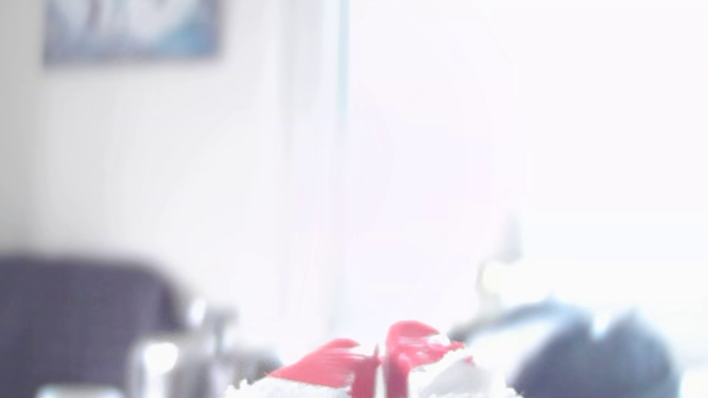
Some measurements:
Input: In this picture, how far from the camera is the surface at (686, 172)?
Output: 1041 mm
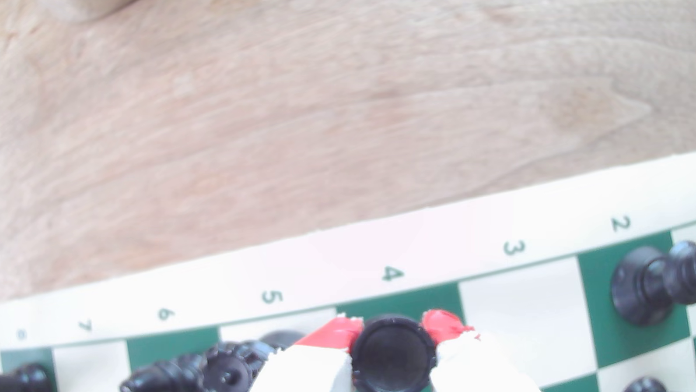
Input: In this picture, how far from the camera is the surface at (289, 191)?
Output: 173 mm
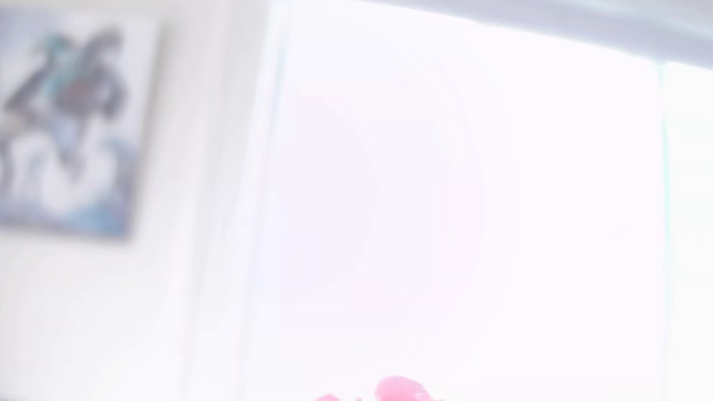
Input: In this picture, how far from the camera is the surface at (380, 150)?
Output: 1093 mm
